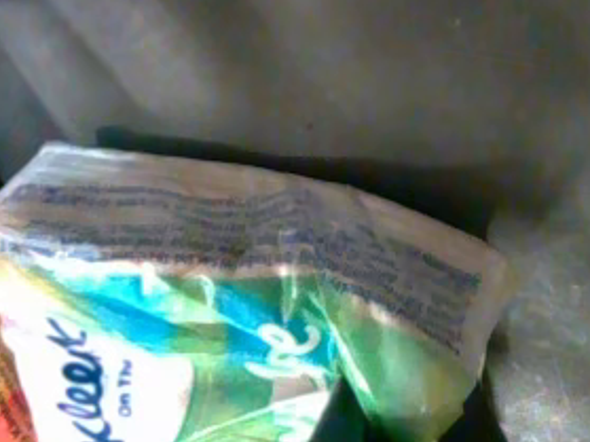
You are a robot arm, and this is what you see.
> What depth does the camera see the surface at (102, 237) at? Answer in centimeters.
9.4 centimeters.
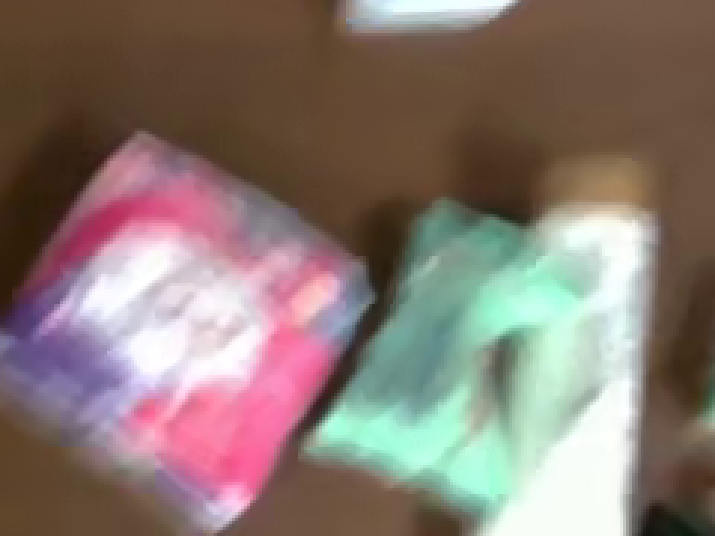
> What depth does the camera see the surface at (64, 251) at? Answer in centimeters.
41.4 centimeters.
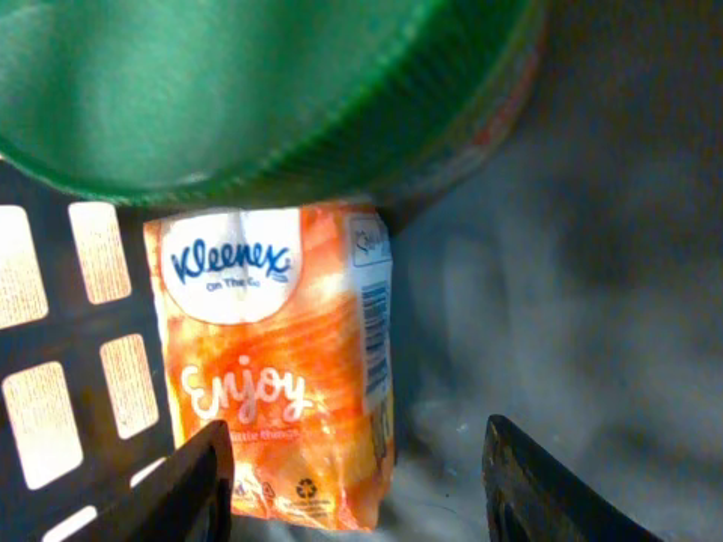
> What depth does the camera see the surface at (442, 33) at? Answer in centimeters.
3.9 centimeters.
